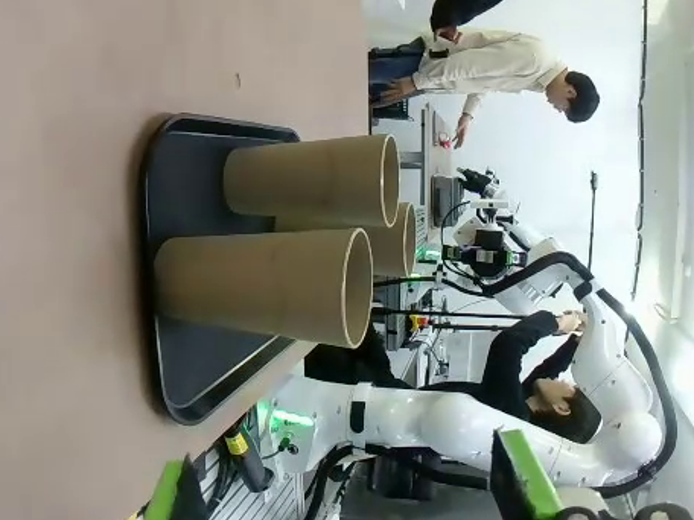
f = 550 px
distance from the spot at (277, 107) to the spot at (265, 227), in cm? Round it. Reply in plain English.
Measured in 3D, the distance from the spot at (277, 107) to the spot at (265, 227) is 15 cm.
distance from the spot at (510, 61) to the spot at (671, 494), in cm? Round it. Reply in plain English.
Measured in 3D, the distance from the spot at (510, 61) to the spot at (671, 494) is 278 cm.
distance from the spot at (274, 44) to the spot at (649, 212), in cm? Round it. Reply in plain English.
Measured in 3D, the distance from the spot at (274, 44) to the spot at (649, 212) is 359 cm.
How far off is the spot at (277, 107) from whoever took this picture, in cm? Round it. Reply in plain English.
Along the camera's viewing axis, the spot at (277, 107) is 65 cm out.
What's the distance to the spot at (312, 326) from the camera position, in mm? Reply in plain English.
The spot at (312, 326) sits 371 mm from the camera.
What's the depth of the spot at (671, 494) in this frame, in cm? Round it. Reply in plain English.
Along the camera's viewing axis, the spot at (671, 494) is 284 cm out.
